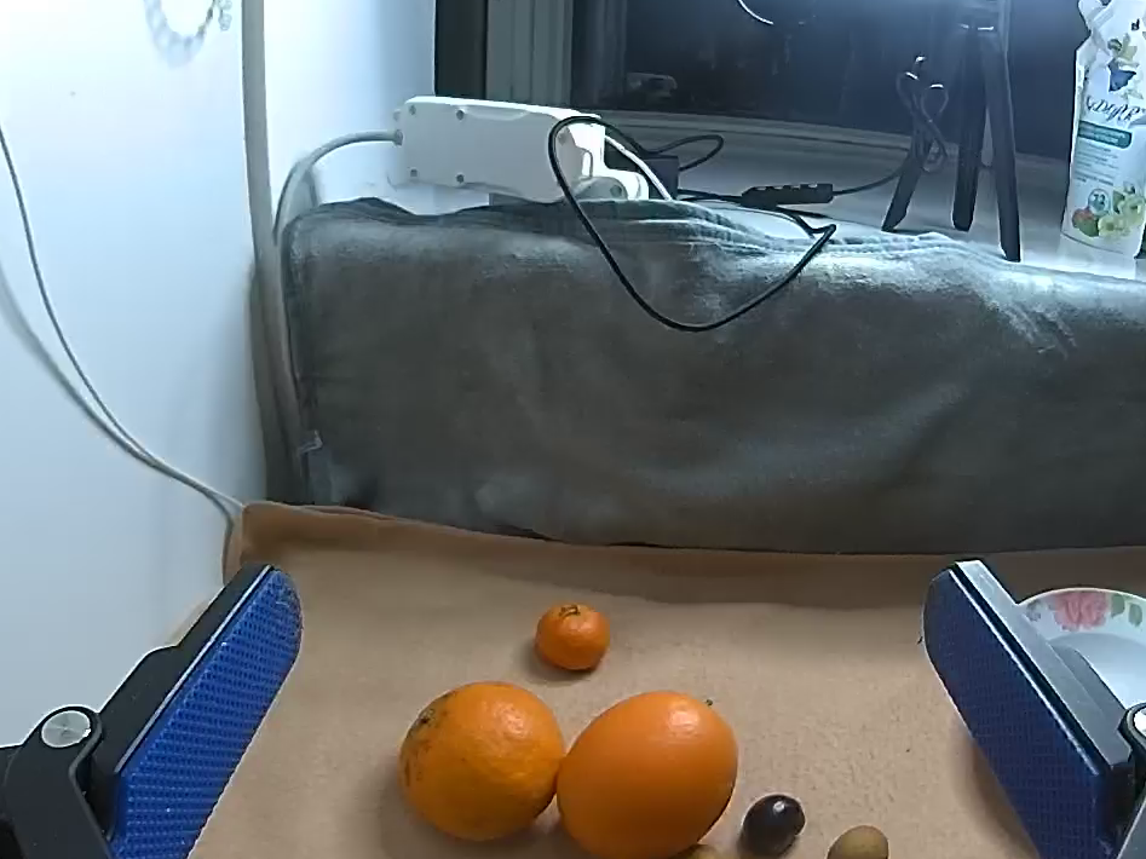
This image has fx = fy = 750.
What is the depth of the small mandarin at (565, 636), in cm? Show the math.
Actual size ≈ 3.8 cm
Opposite edges: (535, 630), (609, 646)
Size in pixels = √((609 − 535)² + (646 − 630)²) = 76 px
Depth = focal length × actual size ÷ size in pixels = 750 × 3.8 ÷ 76 = 37.5 cm
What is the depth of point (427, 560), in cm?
42.1
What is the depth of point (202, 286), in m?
0.359
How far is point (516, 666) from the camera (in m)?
0.359
